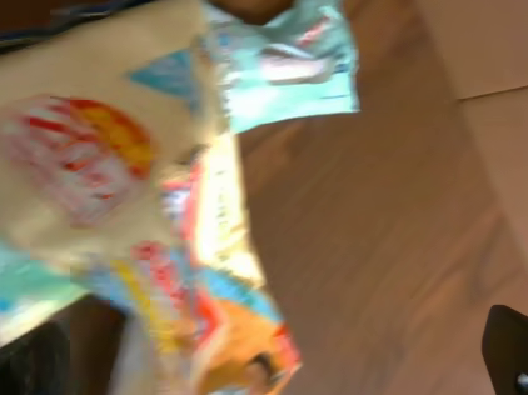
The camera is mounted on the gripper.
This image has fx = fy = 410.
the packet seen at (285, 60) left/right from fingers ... right 1.0 cm
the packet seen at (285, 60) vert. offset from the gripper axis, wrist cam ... up 5.0 cm
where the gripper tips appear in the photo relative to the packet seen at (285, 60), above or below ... below
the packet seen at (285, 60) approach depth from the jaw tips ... 16.5 cm
